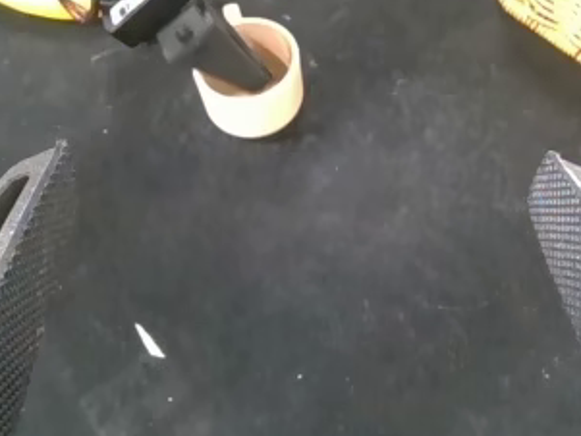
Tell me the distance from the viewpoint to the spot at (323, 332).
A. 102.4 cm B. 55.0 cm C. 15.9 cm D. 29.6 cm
D. 29.6 cm
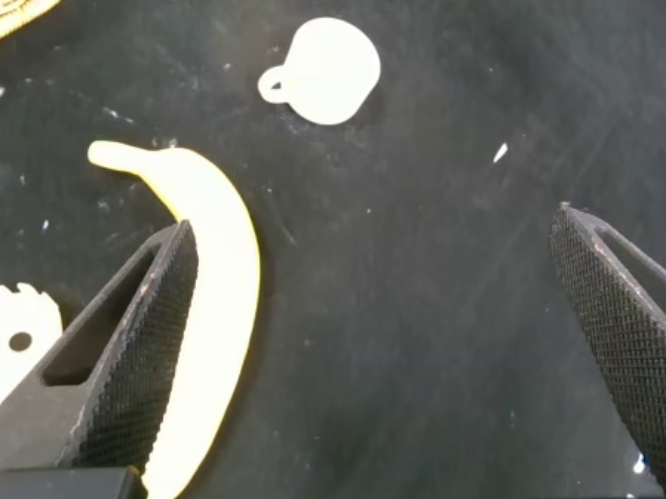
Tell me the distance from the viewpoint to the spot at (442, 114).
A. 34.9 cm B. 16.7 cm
A. 34.9 cm
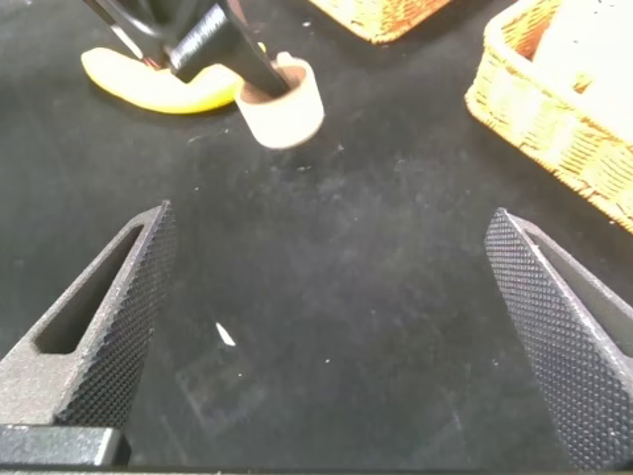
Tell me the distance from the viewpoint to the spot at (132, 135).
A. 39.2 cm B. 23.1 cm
A. 39.2 cm
